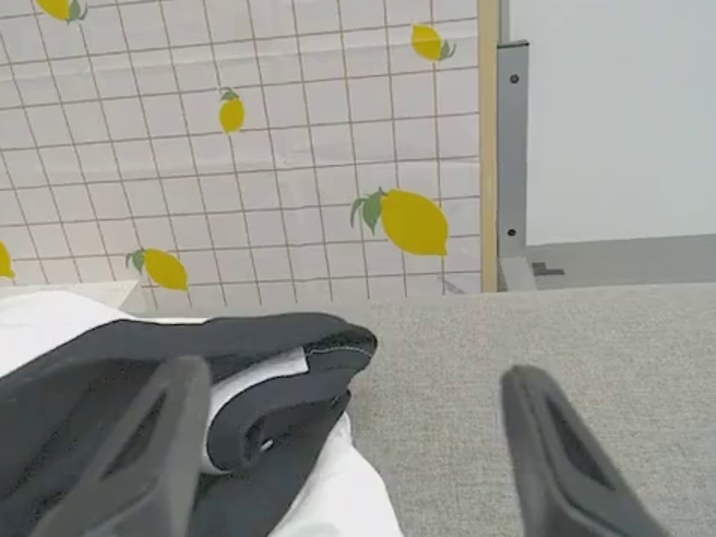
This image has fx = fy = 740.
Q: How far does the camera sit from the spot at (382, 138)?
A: 34.9in
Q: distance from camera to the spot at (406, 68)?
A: 33.3in
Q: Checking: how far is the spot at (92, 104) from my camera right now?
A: 35.3in
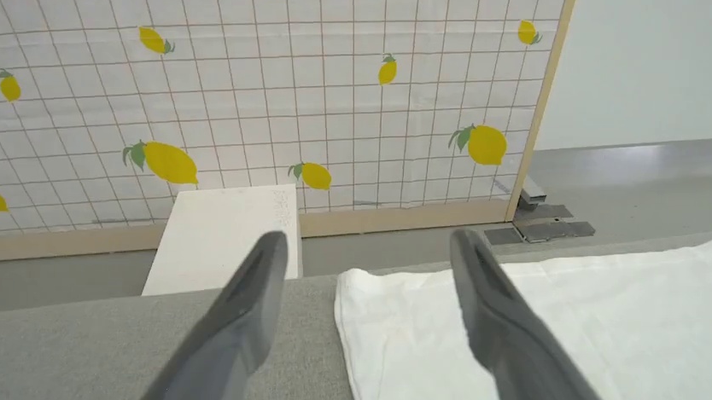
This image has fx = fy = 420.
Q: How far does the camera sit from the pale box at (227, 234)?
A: 27.8in
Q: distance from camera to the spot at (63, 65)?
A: 25.1in
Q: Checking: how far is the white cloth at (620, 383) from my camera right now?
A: 9.7in
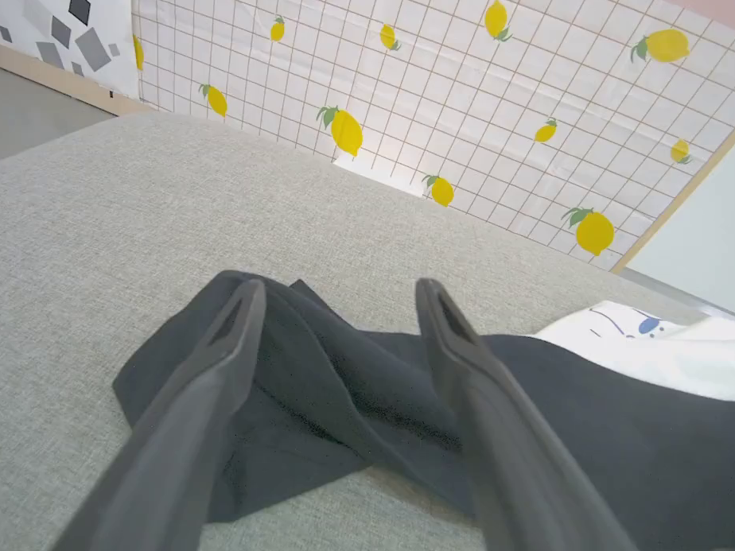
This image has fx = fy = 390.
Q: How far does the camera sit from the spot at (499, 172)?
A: 34.9in
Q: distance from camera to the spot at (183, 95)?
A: 37.7in
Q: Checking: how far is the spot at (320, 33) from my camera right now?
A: 31.5in
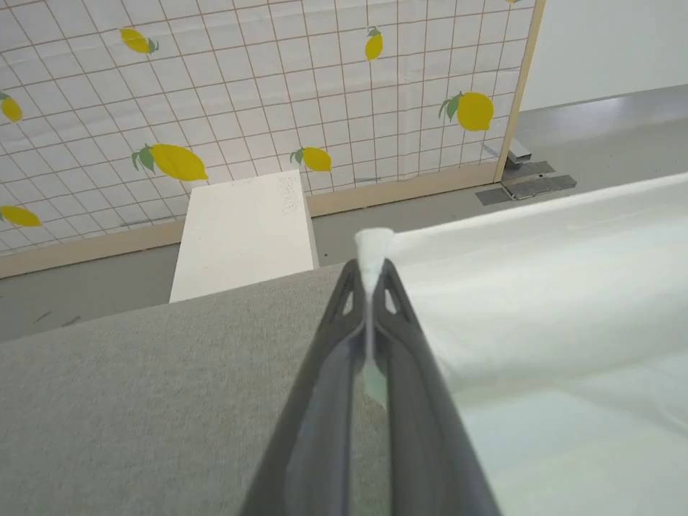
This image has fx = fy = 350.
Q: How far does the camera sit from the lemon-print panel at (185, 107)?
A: 23.8in
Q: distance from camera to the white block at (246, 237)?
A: 24.5in
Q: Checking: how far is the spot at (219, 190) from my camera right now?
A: 28.3in
